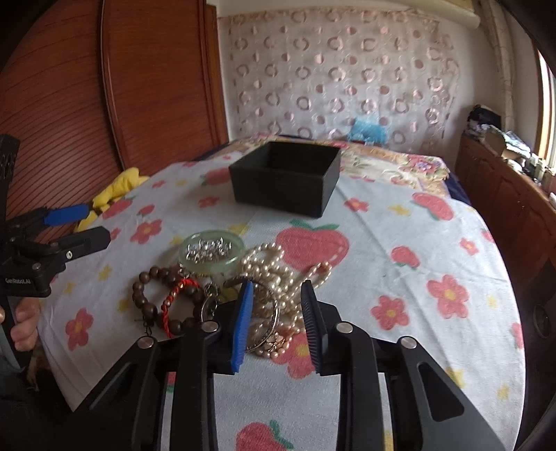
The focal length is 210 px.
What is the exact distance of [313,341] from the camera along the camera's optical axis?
7.5 cm

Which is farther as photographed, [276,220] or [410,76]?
[410,76]

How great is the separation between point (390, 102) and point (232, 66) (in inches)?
64.57

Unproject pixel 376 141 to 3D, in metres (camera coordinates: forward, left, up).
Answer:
(1.666, -0.904, 0.841)

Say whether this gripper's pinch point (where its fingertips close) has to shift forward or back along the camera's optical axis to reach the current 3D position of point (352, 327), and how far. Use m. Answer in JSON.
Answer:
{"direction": "back", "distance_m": 0.057}

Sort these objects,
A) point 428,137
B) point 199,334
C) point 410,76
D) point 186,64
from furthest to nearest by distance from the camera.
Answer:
point 428,137
point 410,76
point 186,64
point 199,334

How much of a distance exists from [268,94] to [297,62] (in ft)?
1.514

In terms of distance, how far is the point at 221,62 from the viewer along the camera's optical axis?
171.1cm

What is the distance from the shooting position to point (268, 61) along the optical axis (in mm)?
1606

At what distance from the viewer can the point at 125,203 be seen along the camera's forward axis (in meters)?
0.347

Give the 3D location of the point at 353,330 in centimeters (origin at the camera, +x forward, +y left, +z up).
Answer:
(7.1, -2.9, -3.6)

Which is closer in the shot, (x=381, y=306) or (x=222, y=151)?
(x=381, y=306)

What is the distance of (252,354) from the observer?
0.461 feet

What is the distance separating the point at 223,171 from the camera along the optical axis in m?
0.400

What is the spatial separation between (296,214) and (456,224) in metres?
0.243

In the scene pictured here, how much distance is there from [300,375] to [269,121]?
231.7 centimetres

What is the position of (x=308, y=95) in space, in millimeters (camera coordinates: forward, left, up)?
(1736, -303, 1337)

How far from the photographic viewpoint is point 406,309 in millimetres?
154

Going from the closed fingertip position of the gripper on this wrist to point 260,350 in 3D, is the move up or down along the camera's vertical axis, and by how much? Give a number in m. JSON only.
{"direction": "down", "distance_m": 0.049}

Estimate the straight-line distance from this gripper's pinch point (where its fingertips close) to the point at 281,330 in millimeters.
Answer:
42

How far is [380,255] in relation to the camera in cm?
20.7

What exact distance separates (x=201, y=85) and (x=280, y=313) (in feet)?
4.645

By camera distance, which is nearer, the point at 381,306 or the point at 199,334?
the point at 199,334

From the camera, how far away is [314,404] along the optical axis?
108 millimetres

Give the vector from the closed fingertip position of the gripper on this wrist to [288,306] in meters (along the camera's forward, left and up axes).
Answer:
(0.031, -0.008, -0.020)

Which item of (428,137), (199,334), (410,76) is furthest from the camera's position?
(428,137)

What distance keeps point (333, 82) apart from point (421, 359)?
7.073 feet
